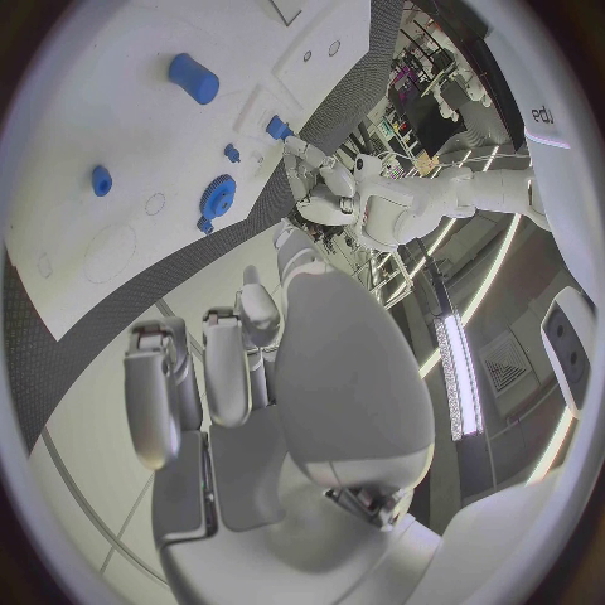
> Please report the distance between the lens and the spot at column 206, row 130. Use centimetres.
The spot at column 206, row 130 sits about 12.4 cm away.
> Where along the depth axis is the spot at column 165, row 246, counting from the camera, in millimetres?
Approximately 198 mm.
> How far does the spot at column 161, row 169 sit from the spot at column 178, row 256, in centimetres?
roughly 16.6 cm
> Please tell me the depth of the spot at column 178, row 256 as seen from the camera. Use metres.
Its depth is about 0.254 m.
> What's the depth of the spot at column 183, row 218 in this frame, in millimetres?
196 mm or so.
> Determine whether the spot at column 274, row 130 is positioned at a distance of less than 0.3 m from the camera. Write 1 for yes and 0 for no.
1
